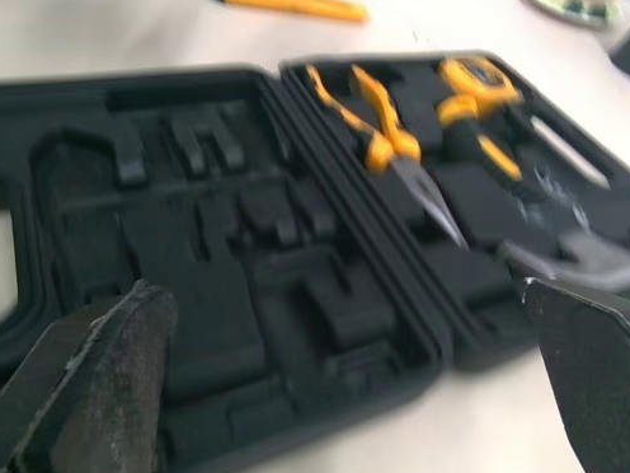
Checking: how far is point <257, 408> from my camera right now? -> 17.9 cm
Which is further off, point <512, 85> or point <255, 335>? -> point <512, 85>
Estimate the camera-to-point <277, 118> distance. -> 28.5 cm
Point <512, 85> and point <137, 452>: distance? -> 36.1 cm
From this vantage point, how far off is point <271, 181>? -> 25.9 cm
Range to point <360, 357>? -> 19.8 cm
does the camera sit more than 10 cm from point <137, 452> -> nope
